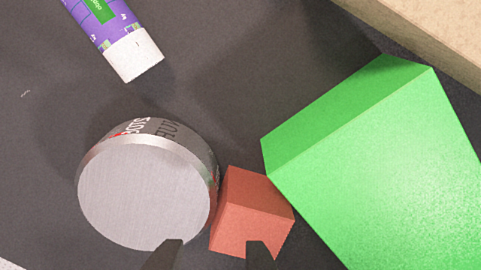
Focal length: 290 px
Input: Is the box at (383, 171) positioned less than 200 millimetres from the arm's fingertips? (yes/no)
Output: yes
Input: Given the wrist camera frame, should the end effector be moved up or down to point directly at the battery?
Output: up
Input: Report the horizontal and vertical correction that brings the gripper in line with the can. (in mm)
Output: left by 41 millimetres, then up by 6 millimetres
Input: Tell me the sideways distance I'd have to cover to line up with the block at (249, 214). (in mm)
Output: right by 17 millimetres
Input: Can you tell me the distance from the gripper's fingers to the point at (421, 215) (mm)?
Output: 117 millimetres
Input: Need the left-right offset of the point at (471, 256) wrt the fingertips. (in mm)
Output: right by 151 millimetres
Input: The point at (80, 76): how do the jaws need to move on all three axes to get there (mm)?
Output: left by 86 millimetres, then up by 61 millimetres, then forward by 75 millimetres
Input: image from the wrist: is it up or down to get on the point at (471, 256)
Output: down
